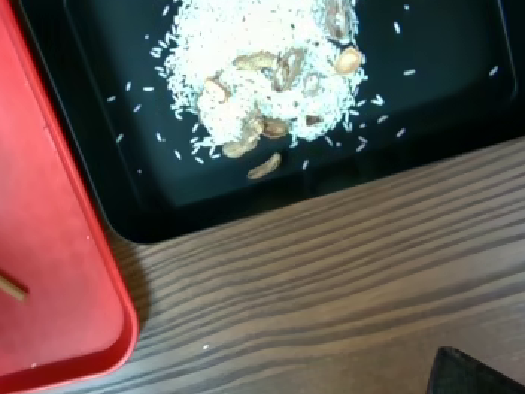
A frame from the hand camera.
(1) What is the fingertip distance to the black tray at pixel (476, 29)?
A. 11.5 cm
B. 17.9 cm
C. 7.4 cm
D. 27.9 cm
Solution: D
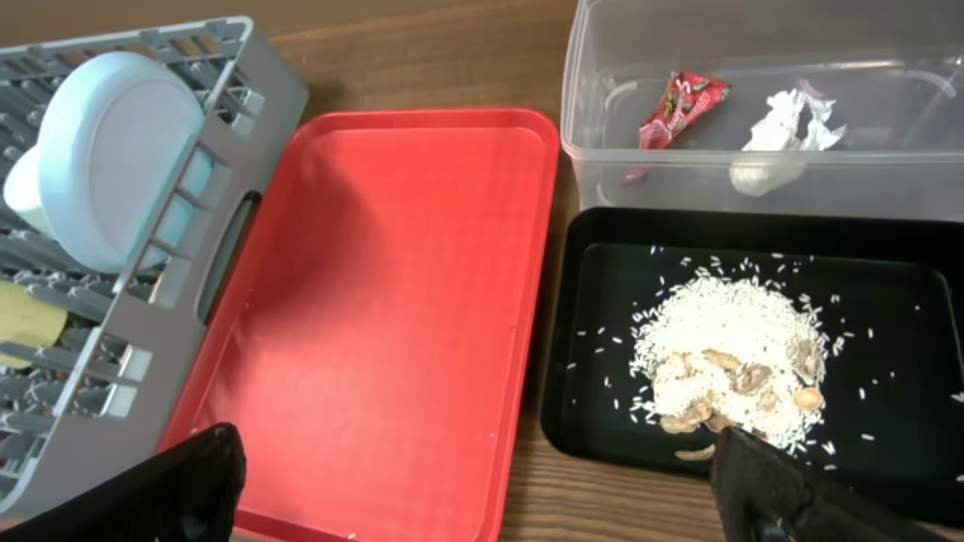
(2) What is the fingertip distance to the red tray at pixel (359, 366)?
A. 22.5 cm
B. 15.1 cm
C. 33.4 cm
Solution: C
